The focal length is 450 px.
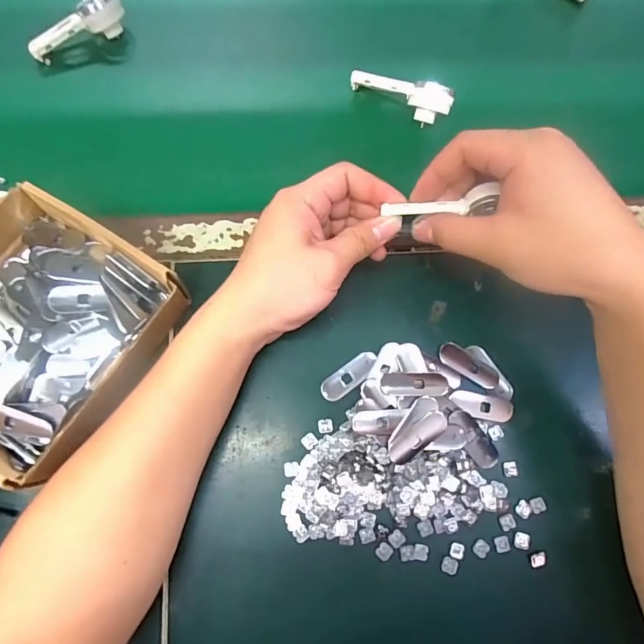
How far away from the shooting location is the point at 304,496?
1.076ft

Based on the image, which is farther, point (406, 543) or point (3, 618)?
point (406, 543)

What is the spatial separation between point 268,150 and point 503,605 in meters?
0.761

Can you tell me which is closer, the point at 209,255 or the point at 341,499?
the point at 341,499

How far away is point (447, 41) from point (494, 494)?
51.4cm

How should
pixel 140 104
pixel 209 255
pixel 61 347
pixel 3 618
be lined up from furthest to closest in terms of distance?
pixel 140 104 > pixel 209 255 > pixel 61 347 > pixel 3 618

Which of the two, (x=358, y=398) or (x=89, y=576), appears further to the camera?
(x=358, y=398)

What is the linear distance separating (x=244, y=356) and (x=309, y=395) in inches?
2.80

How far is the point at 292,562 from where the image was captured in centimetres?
31.6

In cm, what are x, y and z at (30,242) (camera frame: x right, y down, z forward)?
(-22.8, -6.2, 35.2)

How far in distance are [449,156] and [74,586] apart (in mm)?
329

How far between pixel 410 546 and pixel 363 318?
172 millimetres

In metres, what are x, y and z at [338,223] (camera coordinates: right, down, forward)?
(0.013, -0.076, 0.344)

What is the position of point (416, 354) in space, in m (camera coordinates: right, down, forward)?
(0.073, 0.025, 0.348)

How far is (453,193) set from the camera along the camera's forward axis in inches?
12.07

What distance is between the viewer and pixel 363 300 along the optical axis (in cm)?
36.8

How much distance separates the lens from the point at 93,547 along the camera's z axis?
0.250m

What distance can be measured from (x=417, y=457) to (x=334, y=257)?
0.533 ft

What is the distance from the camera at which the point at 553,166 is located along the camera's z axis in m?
0.243

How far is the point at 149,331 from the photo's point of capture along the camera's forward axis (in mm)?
308

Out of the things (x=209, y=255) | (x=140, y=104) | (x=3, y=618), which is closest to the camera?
(x=3, y=618)

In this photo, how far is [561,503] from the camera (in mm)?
338

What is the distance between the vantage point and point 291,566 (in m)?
0.315
